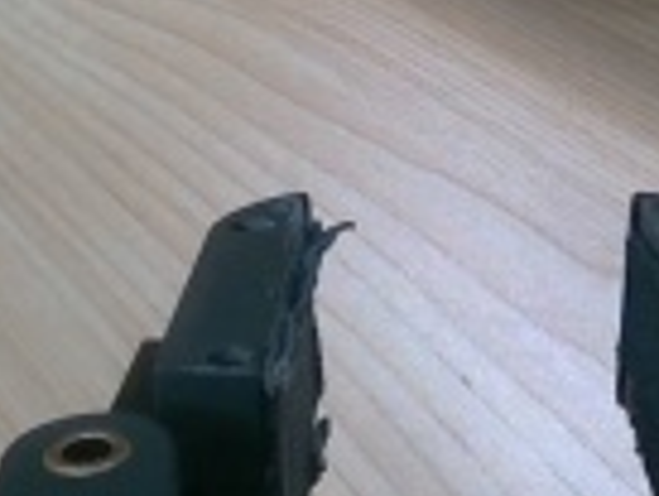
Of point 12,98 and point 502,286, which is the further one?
point 12,98

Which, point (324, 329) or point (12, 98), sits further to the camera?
point (12, 98)

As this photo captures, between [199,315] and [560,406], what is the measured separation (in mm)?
118

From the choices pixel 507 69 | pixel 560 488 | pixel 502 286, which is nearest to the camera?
pixel 560 488

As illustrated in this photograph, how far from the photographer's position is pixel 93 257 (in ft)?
0.780

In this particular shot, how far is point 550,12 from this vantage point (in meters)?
0.234

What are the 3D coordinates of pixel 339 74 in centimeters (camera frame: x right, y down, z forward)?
(0.3, -4.0, 24.3)

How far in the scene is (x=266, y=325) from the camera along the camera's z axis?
8.0 cm

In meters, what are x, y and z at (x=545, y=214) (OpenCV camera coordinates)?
(0.043, -0.007, 0.207)

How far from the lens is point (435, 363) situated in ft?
0.650

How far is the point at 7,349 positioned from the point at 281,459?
168 mm

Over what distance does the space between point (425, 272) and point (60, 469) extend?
0.471ft

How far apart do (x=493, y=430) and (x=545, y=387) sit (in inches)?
0.49

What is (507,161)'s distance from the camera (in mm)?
216

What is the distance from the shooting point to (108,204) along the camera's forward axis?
0.244m

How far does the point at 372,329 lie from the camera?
0.675ft

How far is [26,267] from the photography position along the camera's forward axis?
0.795ft

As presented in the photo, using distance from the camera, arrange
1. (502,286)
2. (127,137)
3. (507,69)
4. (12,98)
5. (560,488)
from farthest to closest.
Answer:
(12,98) → (127,137) → (507,69) → (502,286) → (560,488)

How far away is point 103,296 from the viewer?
231 millimetres

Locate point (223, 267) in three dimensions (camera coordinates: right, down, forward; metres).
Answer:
(-0.009, 0.002, 0.091)

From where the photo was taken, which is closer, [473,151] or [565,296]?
[565,296]
